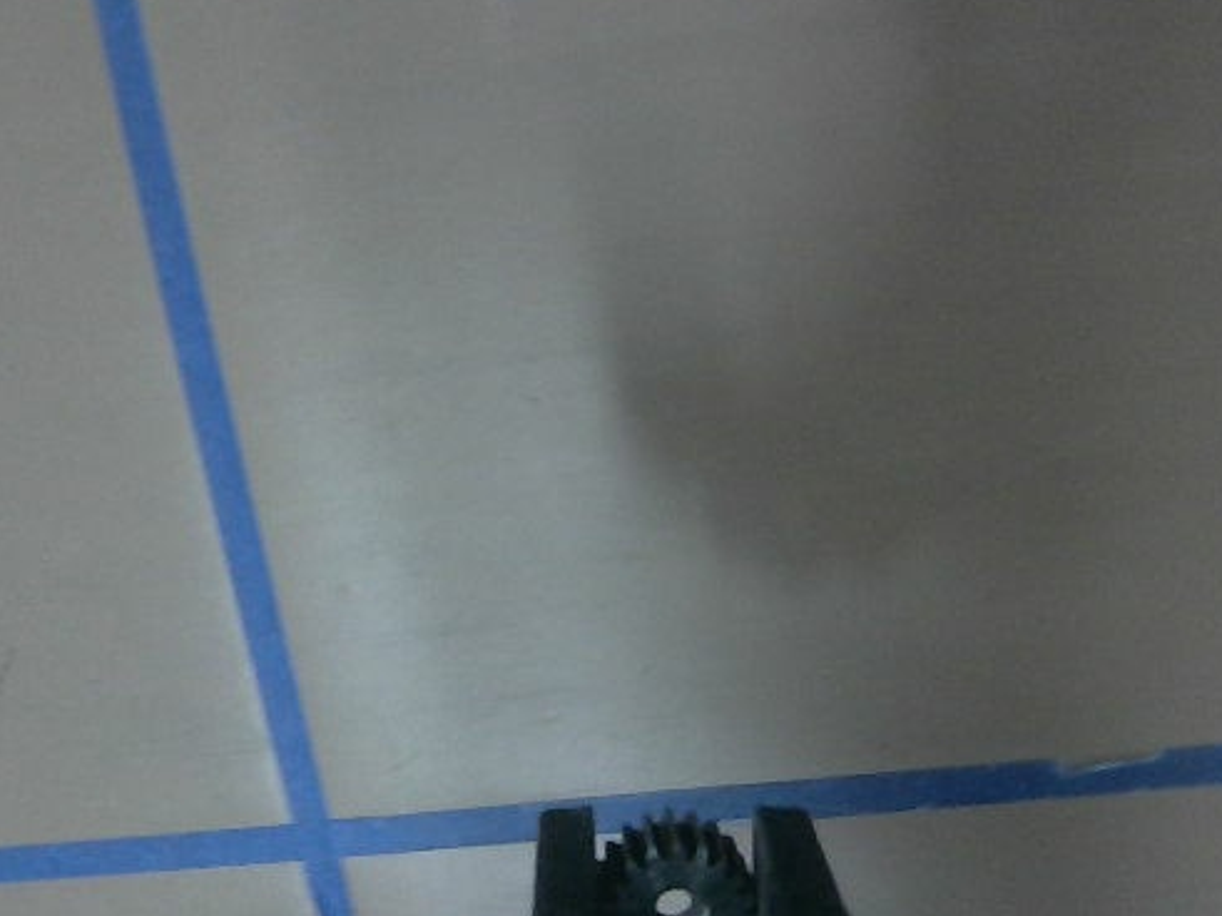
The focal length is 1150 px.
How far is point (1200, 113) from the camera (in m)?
0.236
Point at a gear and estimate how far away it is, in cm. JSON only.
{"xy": [673, 882], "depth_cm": 14.1}
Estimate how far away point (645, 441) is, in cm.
26.0
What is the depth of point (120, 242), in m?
0.263
